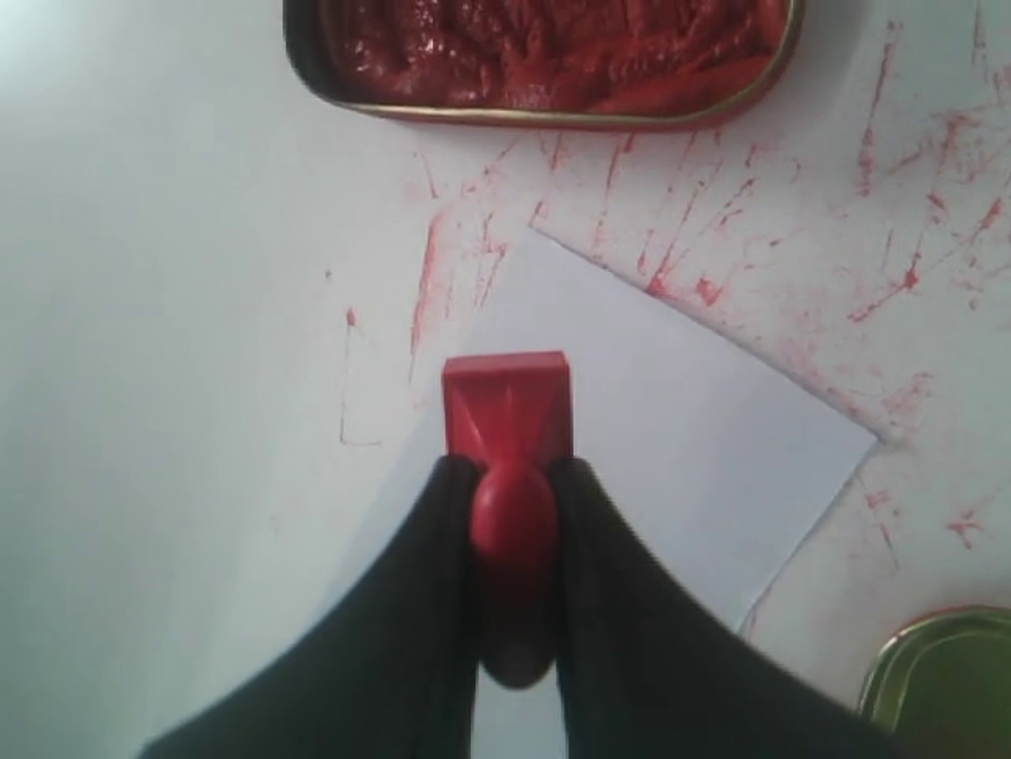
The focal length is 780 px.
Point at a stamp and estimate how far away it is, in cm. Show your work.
Pixel: (506, 402)
Edges: (505, 356), (524, 686)
Apparent size = √((524 − 505)² + (686 − 356)²) = 331 px
True size ≈ 4.5 cm
Distance = focal length × true size ÷ apparent size = 780 × 4.5 ÷ 331 = 10.6 cm
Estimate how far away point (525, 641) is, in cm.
9.9
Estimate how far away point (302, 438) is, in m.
0.243
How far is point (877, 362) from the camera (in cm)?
18.2
